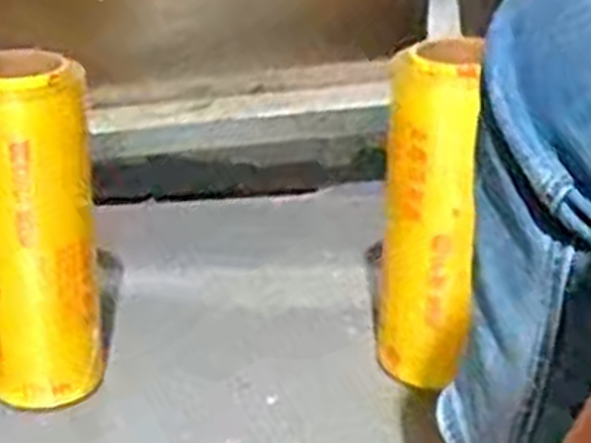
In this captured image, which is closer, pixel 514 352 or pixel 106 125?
pixel 514 352

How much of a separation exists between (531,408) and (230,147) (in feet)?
2.368

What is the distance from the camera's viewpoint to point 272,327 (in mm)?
1080

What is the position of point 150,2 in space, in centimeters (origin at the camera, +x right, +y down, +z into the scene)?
(-26.0, -39.2, 180.5)

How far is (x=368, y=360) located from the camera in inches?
40.43

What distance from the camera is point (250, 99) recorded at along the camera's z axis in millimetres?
1223

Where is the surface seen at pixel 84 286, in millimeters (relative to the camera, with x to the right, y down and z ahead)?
(-188, 58, 893)

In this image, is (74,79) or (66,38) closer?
(74,79)

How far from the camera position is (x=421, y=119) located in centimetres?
84.1

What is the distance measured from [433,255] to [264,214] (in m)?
0.402

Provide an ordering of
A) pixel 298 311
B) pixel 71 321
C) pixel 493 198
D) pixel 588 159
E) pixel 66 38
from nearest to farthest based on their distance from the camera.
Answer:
pixel 588 159 < pixel 493 198 < pixel 71 321 < pixel 298 311 < pixel 66 38

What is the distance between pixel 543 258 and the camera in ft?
1.640

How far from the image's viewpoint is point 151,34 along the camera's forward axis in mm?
1879

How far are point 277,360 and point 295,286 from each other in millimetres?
122

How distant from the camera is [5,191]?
32.02 inches

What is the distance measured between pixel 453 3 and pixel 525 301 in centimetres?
73.7

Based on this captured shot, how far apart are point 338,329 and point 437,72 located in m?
0.345

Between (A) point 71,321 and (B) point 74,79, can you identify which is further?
(A) point 71,321

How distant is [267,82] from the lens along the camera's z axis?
4.139 ft

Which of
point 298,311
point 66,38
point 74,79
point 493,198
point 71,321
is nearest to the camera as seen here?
point 493,198

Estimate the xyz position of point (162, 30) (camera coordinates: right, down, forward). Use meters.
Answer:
(-0.250, -0.359, 1.892)

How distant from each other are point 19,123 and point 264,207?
0.518 meters

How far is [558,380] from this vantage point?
1.675 ft
